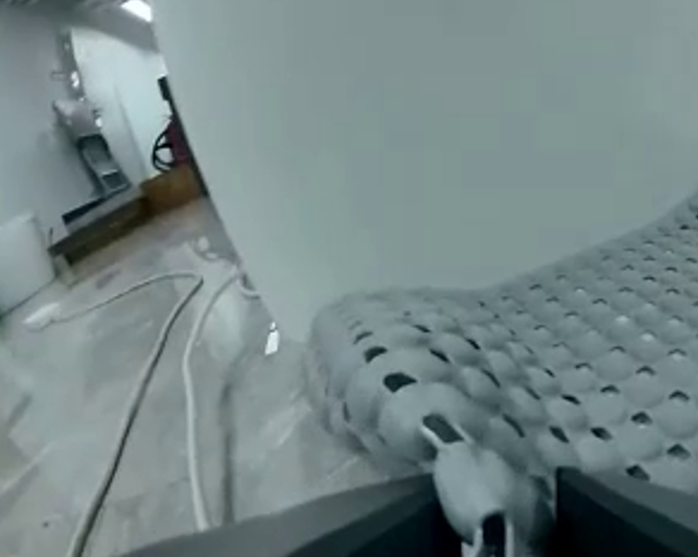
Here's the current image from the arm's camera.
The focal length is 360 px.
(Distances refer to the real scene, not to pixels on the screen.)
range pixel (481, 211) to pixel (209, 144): 22.2 cm.
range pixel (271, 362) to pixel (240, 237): 11.2 cm.
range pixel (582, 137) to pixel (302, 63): 23.7 cm.
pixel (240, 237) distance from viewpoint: 32.8 cm.
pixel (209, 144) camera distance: 29.0 cm.
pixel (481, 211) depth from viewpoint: 28.3 cm.
